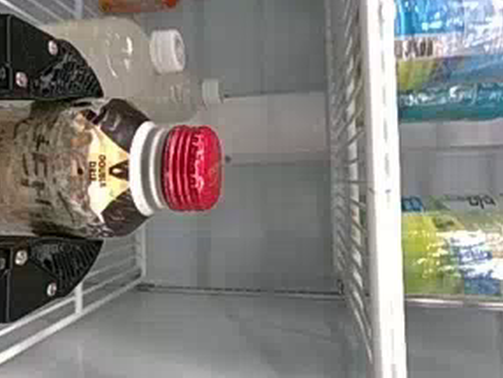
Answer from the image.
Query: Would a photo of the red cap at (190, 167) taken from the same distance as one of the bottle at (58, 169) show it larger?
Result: No
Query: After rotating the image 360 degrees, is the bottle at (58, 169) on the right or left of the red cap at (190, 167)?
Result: Left
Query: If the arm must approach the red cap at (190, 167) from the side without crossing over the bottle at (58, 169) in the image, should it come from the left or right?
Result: Right
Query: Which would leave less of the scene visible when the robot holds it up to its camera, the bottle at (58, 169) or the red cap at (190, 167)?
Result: The bottle
